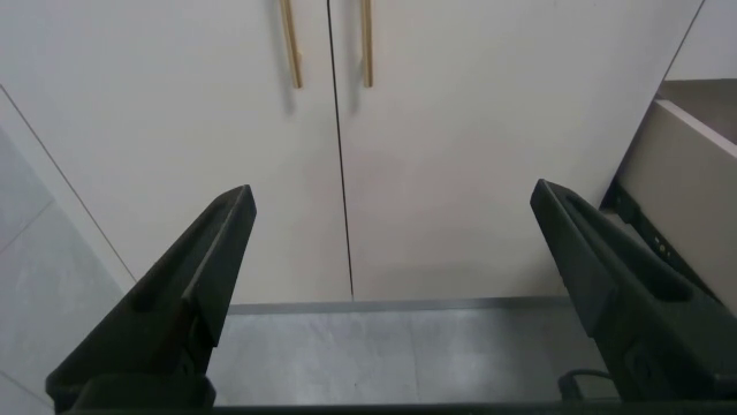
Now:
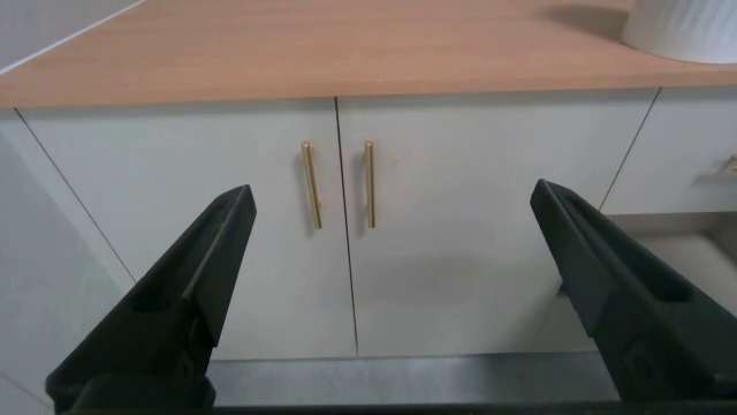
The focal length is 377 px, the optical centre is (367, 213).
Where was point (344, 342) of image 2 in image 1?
[338, 284]
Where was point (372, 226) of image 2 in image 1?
[369, 86]
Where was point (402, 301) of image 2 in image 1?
[407, 217]
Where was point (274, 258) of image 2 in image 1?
[246, 145]
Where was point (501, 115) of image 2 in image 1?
out of view
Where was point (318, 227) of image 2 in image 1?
[298, 87]
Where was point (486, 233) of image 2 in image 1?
[515, 110]
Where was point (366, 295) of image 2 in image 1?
[363, 206]
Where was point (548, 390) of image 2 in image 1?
[578, 345]
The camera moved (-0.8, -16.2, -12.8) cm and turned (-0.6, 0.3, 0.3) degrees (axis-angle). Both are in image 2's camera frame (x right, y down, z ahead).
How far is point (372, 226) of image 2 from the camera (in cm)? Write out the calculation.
In image 1: (369, 86)
Lens distortion: small
With the camera's turn undone = (369, 86) rotated by (0.6, -0.3, -0.3) degrees = (366, 82)
Parallax in y = 82 - 226 = -144 px
Pixels from centre = 82 - 213 = -131 px
Depth = (focal length · move down - pixels from centre · move ahead) / parallax = (377 · (-16.2) - (-131) · (-12.8)) / (-144) = (-6107.4 - 1676.8) / (-144) = -7784.2 / (-144) = 54.1 cm
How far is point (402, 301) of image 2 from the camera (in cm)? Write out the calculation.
In image 1: (407, 217)
Lens distortion: small
With the camera's turn undone = (407, 217) rotated by (0.6, -0.3, -0.3) degrees = (405, 213)
Parallax in y = 213 - 301 = -88 px
Pixels from centre = 213 - 213 = 0 px
Depth = (focal length · move down - pixels from centre · move ahead) / parallax = (377 · (-16.2) - 0 · (-12.8)) / (-88) = (-6107.4 - 0) / (-88) = -6107.4 / (-88) = 69.4 cm
